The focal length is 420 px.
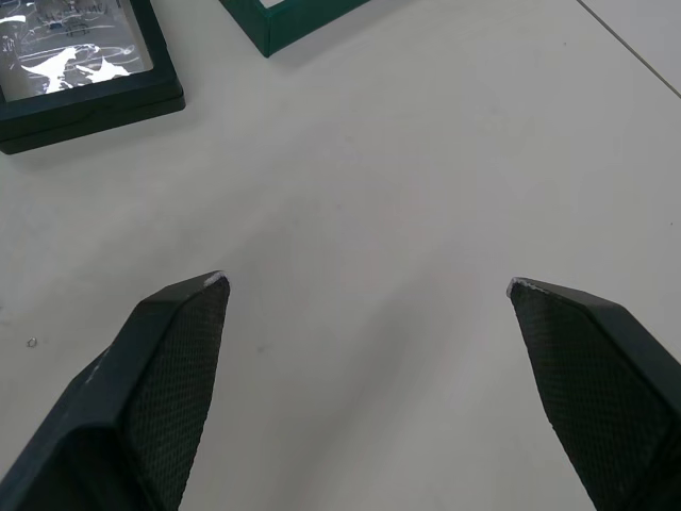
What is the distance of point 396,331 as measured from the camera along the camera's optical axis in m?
0.15

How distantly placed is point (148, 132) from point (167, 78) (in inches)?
0.84

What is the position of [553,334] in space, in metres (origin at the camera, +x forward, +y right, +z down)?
(0.082, 0.043, 0.016)

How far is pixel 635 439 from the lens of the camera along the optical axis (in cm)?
6.1

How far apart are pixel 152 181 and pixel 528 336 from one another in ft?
0.44

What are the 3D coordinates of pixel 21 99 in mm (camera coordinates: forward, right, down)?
(139, -107, -52)

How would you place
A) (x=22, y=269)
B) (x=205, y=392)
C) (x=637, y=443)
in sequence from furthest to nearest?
(x=22, y=269), (x=205, y=392), (x=637, y=443)

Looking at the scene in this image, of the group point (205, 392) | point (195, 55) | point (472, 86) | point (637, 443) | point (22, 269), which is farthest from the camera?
point (472, 86)

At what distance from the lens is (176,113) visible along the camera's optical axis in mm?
160

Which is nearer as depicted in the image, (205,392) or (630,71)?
(205,392)

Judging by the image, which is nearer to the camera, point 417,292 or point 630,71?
point 417,292

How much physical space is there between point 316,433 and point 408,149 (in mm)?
116

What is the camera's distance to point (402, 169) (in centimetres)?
17.3

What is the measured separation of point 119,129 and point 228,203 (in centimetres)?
5.0

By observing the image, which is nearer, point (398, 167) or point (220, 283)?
point (220, 283)

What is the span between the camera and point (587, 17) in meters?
0.22

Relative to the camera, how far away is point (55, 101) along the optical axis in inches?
5.54

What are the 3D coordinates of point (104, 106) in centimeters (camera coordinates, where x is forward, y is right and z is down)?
(14.8, -8.4, -5.3)

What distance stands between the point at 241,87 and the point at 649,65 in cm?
21.4

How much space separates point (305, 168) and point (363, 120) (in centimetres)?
3.4

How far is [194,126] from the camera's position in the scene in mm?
160

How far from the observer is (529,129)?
0.19 m

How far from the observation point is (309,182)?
163 mm
